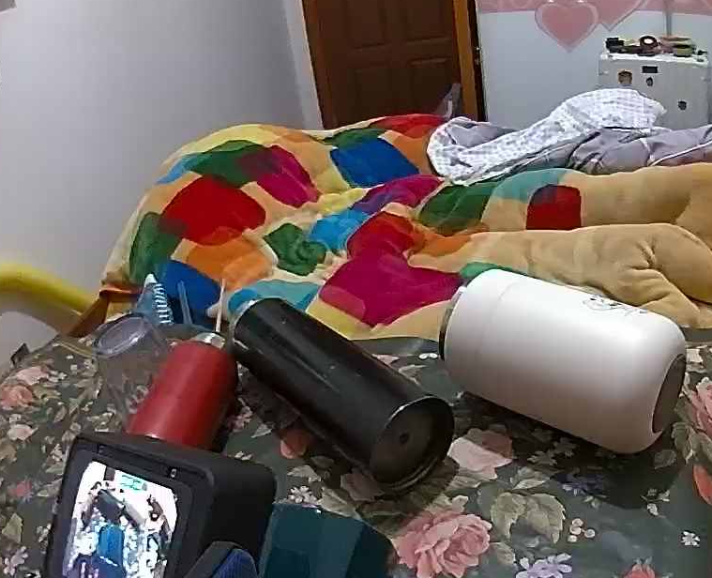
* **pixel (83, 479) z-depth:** 0.180 m
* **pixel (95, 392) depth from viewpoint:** 0.542 m
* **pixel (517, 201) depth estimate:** 0.823 m
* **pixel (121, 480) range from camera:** 0.171 m
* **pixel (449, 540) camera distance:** 0.294 m
